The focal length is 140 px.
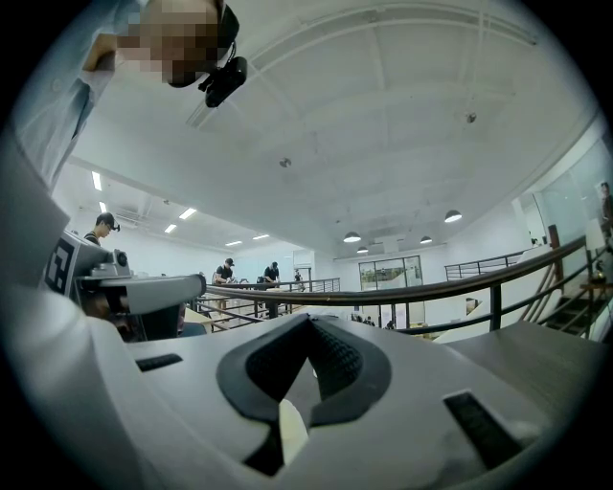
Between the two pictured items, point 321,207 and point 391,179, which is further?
point 321,207

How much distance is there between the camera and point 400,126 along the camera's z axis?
2009mm

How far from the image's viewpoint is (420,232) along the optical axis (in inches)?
221.22

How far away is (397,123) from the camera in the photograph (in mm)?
1965

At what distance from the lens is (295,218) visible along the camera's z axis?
170.30 inches

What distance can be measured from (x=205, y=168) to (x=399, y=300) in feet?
10.482

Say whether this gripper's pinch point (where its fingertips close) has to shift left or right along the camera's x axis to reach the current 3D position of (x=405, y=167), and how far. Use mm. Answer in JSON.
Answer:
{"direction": "right", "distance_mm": 2436}

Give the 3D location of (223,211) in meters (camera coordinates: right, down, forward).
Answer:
(-1.685, -0.630, 2.629)

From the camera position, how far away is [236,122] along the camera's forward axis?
1.865m

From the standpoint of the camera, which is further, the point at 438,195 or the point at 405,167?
the point at 438,195

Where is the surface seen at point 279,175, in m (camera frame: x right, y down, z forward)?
(-0.698, -1.631, 3.309)

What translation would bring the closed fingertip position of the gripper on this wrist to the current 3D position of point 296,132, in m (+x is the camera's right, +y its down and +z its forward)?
(-0.200, -2.044, 2.141)

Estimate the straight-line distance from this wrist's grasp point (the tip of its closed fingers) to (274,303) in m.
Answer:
1.006

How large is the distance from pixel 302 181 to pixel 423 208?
4.489m

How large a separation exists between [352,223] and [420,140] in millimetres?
3815

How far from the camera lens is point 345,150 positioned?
269.5 cm

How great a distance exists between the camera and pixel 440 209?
167.97 inches

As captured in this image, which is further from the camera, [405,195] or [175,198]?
[405,195]

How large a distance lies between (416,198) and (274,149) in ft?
14.746

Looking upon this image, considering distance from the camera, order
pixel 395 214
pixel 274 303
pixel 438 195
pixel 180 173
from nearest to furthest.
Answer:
pixel 274 303 → pixel 180 173 → pixel 438 195 → pixel 395 214

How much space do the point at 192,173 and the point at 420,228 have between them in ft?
26.374

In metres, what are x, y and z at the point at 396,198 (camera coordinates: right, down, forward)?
(2.833, -1.413, 4.135)

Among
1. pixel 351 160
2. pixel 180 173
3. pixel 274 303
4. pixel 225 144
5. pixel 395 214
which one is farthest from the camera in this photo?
pixel 395 214

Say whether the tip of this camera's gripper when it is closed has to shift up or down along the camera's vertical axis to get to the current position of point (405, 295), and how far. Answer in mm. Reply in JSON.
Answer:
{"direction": "down", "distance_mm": 216}

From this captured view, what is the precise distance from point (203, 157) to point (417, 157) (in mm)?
4480

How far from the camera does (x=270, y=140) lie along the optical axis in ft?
7.670

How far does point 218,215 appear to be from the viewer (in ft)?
8.329
